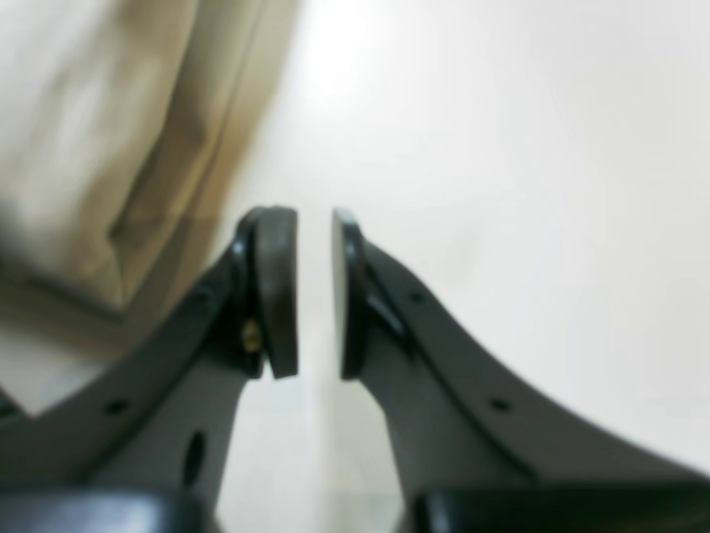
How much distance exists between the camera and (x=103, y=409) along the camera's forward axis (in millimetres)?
53

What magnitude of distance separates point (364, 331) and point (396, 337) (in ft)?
0.049

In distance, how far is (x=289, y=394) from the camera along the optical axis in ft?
0.526

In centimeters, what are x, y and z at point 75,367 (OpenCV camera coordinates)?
(-12.0, 4.4, 16.2)

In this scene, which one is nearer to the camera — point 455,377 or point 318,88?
point 455,377

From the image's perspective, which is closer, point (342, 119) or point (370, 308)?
point (370, 308)

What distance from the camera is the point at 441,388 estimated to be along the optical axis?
62mm

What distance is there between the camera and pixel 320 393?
0.160 m

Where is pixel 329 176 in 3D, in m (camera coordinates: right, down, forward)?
(-0.011, -0.036, 0.161)

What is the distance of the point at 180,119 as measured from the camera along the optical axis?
0.156 m

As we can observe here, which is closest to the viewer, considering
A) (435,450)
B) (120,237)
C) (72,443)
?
(72,443)

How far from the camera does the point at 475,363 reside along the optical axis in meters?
0.067

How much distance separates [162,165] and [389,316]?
0.125 meters

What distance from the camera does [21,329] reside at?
0.523 feet

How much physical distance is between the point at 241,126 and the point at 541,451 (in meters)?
0.152

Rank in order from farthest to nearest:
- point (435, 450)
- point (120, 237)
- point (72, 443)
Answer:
1. point (120, 237)
2. point (435, 450)
3. point (72, 443)

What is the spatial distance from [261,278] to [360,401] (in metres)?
0.089

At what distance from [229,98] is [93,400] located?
0.138m

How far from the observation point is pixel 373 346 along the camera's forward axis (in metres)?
0.089

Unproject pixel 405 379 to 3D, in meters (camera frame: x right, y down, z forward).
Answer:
(0.009, 0.021, 0.076)

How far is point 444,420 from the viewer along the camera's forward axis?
0.206 feet

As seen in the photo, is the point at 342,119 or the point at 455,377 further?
the point at 342,119
